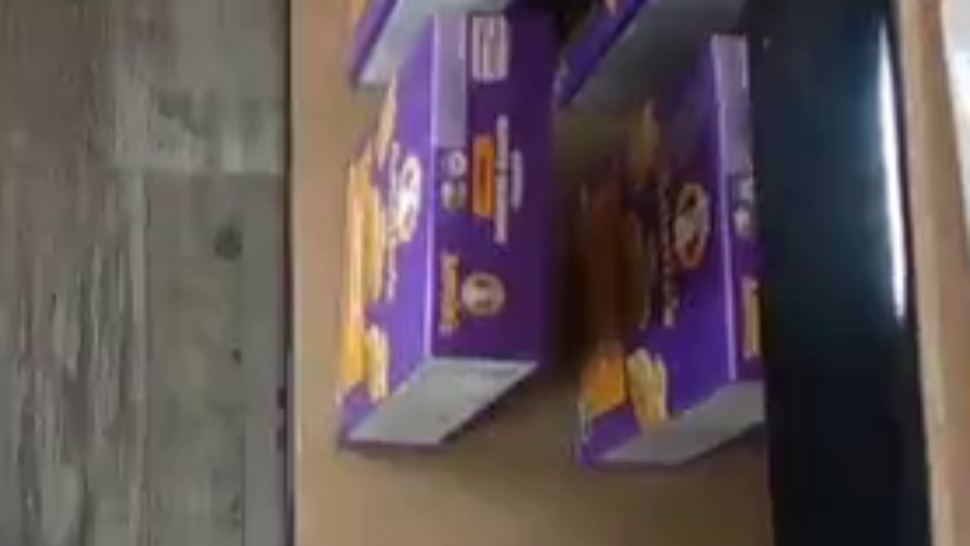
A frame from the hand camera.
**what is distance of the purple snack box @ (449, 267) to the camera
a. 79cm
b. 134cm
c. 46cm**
a. 79cm

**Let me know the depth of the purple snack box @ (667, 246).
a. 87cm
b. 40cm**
a. 87cm

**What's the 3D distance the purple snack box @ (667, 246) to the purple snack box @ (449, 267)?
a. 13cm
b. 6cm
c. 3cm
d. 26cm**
a. 13cm

